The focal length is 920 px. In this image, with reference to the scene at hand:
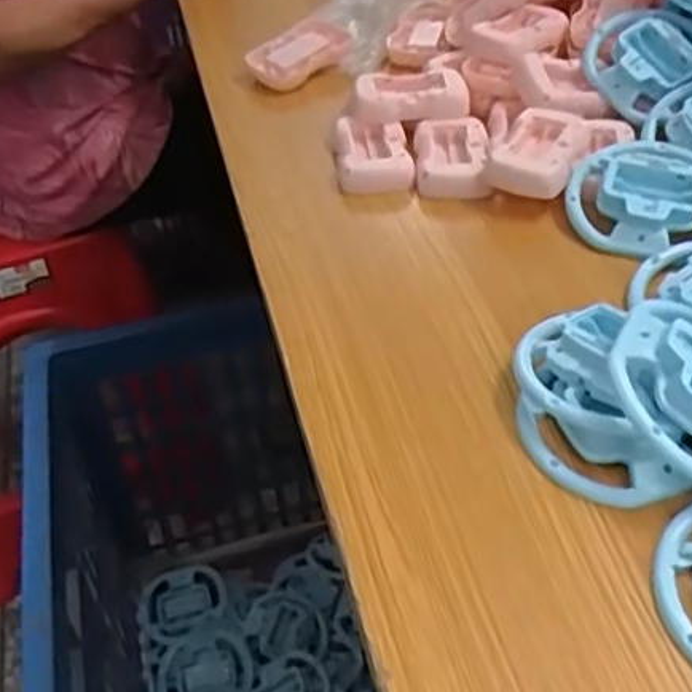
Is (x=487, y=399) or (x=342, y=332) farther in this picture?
(x=342, y=332)

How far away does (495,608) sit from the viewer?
391 mm

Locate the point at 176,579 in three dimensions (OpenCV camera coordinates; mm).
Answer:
(-208, 286, 1169)

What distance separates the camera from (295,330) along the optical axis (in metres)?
0.527

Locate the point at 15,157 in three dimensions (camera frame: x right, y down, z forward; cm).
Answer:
(-33.2, -19.1, 92.6)

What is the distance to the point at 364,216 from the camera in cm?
61.5

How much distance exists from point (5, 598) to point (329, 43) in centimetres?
86.0

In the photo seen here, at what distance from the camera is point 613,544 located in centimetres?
41.1

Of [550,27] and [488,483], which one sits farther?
[550,27]

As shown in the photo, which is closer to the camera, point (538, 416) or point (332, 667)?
point (538, 416)

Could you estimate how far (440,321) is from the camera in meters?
0.522

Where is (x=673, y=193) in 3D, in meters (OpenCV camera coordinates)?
(0.204, -0.095, 0.556)

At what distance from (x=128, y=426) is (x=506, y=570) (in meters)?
0.715

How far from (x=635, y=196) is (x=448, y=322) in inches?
5.86

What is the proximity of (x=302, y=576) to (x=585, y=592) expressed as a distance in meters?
0.802

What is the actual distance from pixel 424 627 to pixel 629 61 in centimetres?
45.1

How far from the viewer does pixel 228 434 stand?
3.842 feet

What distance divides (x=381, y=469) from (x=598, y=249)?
0.711 ft

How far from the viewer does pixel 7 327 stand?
3.461 ft

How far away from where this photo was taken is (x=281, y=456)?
1202 millimetres

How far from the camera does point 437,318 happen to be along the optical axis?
525 mm

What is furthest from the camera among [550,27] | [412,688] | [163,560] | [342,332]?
[163,560]

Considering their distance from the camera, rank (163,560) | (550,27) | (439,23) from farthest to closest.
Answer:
(163,560) → (439,23) → (550,27)
